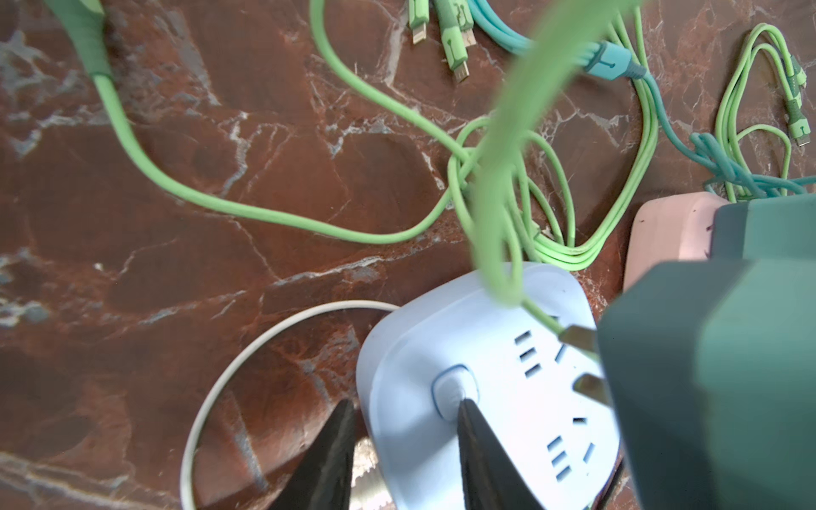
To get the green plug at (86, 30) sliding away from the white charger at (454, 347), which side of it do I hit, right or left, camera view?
Right.
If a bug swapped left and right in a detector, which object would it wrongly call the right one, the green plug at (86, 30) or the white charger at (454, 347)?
The green plug.
